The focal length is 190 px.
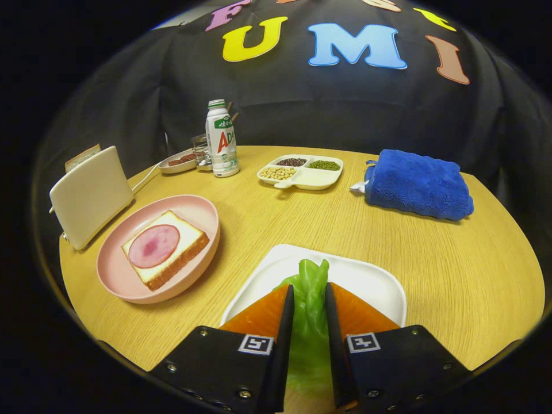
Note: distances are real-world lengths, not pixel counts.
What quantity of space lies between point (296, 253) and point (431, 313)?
161 mm

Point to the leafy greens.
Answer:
[309, 287]

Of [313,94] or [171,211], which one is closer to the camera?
[171,211]

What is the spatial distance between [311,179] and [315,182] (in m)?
0.014

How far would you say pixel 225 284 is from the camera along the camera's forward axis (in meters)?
0.178

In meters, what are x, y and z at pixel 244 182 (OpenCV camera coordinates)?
(-0.069, -0.059, 0.395)

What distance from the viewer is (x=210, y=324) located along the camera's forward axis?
136 mm

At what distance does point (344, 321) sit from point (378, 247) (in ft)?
0.455

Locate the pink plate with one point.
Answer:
(116, 276)

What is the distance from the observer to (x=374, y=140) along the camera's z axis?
57.8 cm

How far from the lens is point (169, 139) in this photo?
0.935m

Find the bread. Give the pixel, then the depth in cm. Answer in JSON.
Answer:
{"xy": [168, 250], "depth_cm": 19.4}

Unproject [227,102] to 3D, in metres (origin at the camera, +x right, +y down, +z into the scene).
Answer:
(-0.235, -0.521, 0.690)

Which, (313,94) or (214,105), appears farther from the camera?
(313,94)

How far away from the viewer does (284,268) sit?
182 mm

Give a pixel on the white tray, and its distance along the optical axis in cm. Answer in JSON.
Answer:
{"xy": [380, 282], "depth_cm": 14.3}

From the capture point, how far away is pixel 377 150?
595mm

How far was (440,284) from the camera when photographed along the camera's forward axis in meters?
0.124

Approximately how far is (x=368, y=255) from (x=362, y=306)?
0.103 meters

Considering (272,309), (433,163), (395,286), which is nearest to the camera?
(272,309)

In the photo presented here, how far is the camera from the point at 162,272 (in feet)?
0.552
